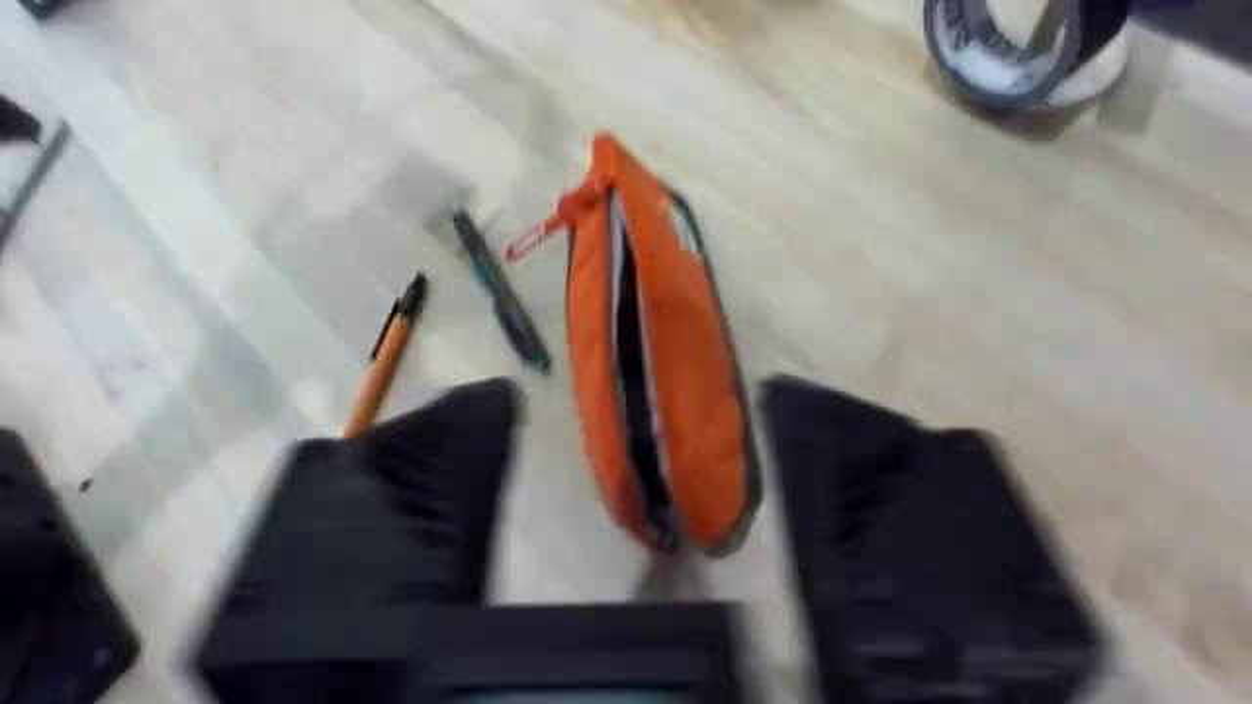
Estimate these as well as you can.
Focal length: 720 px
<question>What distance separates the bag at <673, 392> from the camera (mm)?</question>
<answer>The depth is 332 mm.</answer>
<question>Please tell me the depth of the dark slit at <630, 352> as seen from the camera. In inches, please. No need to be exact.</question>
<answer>Depth: 13 in.</answer>
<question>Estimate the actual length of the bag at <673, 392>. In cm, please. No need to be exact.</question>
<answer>Maybe 20 cm.</answer>
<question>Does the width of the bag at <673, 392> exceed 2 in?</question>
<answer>Yes.</answer>
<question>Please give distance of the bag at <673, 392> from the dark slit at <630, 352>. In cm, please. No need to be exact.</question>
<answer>roughly 3 cm</answer>
